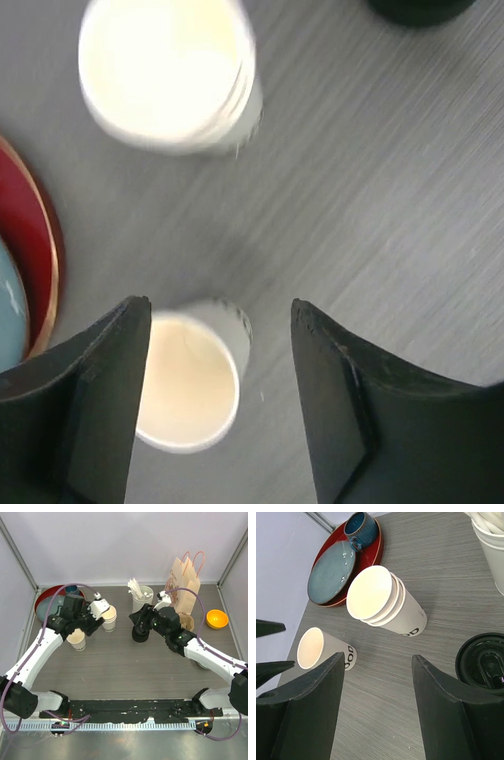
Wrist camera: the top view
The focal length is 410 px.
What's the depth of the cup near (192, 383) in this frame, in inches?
About 13.1in
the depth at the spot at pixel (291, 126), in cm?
About 33.3cm
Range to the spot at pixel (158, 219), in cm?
About 36.2cm
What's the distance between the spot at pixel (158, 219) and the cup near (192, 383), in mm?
About 144mm
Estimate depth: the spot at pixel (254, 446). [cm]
About 36.4cm
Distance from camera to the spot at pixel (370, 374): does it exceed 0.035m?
Yes
